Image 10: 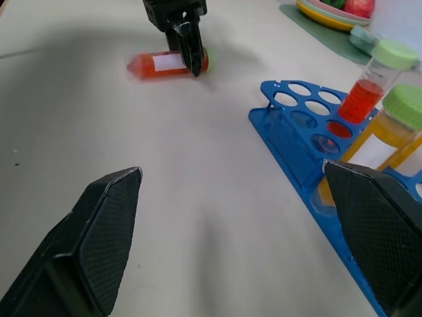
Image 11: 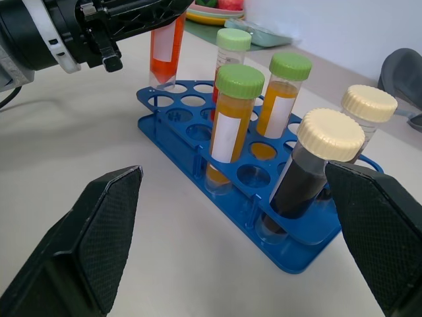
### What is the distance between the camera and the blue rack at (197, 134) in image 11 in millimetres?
It's roughly 257 mm from the lens.

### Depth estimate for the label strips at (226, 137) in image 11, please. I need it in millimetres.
I'd say 207 mm.

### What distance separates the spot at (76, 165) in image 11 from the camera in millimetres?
I'd estimate 253 mm.

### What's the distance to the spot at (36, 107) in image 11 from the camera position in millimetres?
Depth: 315 mm.

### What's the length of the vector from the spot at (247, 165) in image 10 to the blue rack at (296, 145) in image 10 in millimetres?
It comes to 49 mm.

